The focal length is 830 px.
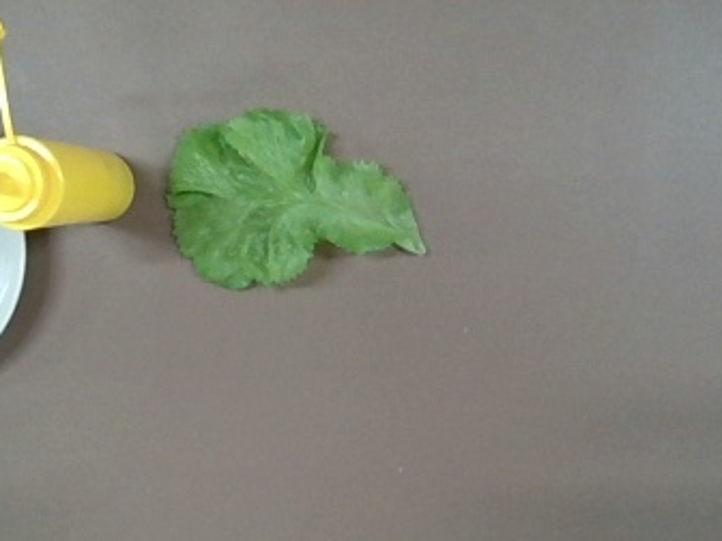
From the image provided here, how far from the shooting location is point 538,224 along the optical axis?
0.56 m

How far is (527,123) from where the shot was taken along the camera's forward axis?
0.55 m

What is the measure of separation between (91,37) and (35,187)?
0.18m

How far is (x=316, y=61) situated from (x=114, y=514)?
0.34 metres

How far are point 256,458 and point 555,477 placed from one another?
205 millimetres

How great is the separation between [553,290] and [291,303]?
0.17 meters

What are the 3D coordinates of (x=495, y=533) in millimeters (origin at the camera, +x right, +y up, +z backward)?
(93, -182, -571)

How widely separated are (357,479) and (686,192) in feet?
0.95

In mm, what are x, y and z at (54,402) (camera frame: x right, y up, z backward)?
(-214, -92, -564)

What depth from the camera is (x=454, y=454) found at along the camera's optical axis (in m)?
0.57

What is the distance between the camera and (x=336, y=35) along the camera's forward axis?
54.6cm

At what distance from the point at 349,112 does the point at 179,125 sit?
0.11m

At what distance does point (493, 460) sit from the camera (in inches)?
22.32

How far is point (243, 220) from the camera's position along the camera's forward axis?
1.786 ft

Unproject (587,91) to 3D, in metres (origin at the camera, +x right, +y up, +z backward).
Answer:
(0.144, 0.114, -0.549)

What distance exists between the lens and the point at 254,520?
1.872 ft

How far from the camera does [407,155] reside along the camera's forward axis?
0.55 metres

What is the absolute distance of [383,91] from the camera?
1.801ft
